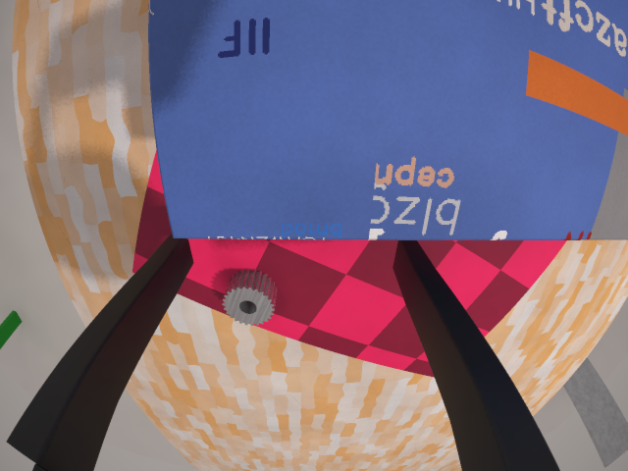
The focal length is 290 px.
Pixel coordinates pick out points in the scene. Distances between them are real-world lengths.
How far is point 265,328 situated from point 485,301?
6.80 inches

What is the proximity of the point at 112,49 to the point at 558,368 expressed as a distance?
565 millimetres

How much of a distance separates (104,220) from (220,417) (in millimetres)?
261

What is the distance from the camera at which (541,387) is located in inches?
11.63

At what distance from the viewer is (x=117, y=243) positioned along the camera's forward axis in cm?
17.2

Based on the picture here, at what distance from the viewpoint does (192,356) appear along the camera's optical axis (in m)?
0.228

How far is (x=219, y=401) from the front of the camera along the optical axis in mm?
267

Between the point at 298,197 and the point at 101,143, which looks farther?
the point at 101,143

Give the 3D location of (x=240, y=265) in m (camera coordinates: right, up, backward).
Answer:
(-0.046, -0.019, -0.179)

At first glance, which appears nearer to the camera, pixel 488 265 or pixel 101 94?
pixel 101 94

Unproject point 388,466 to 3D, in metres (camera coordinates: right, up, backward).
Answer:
(0.135, -0.420, -0.401)

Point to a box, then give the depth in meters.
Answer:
[392,119], 0.048 meters

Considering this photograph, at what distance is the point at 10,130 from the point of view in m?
0.858

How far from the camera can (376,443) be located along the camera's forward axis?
330mm

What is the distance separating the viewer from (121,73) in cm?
12.0

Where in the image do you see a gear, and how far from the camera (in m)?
(253, 291), 0.166 m

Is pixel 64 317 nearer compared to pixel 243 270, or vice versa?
pixel 243 270

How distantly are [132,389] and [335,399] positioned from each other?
24.0cm

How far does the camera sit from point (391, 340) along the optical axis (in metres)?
0.215
